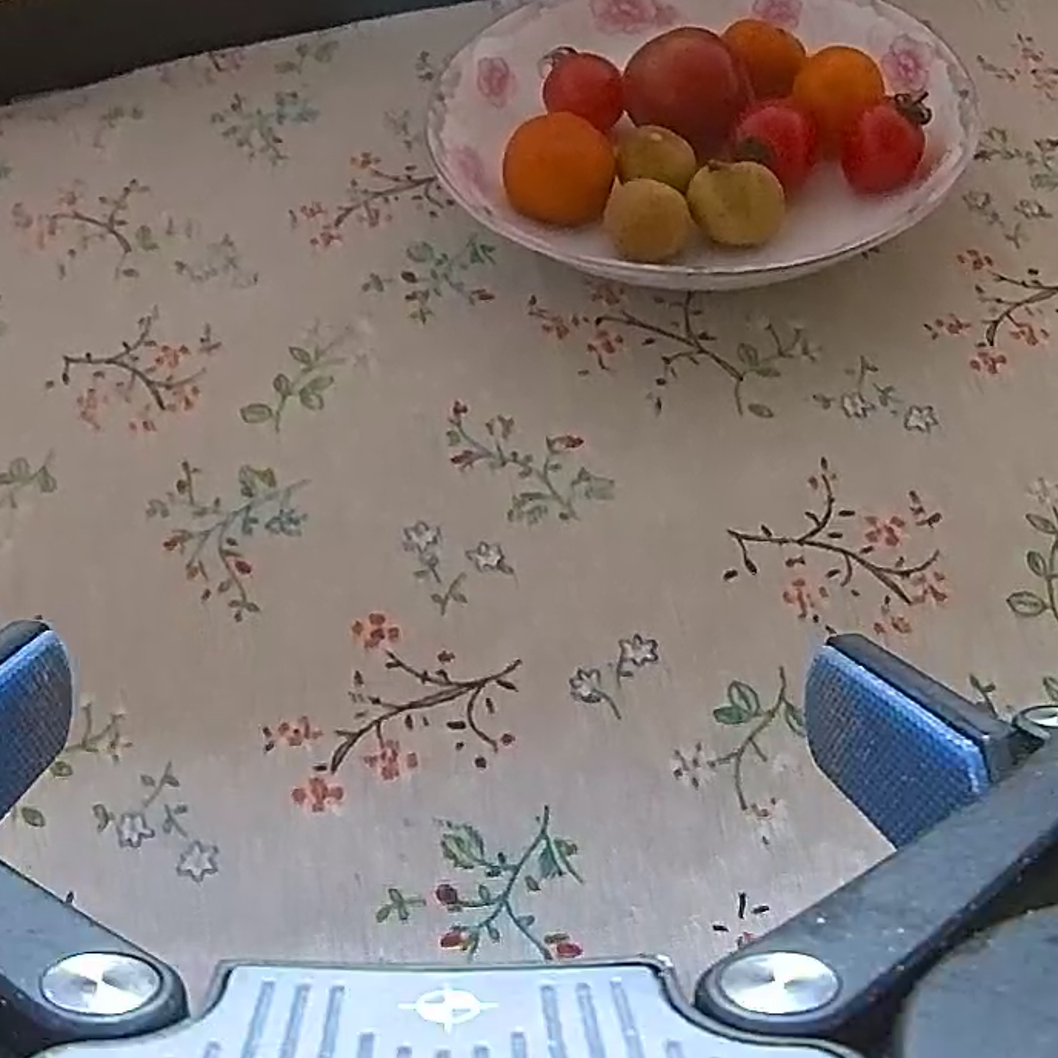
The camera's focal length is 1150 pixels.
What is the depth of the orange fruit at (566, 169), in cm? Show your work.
Physical span ≈ 3.5 cm
Endpoints: (503, 157), (614, 179)
Apparent span = √((614 - 503)² + (179 - 157)²) = 113 px
Depth = focal length × physical span / apparent span = 1150 × 3.5 / 113 = 35.6 cm
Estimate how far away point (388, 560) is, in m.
0.29
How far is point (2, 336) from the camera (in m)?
0.38
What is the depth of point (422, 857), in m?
0.23
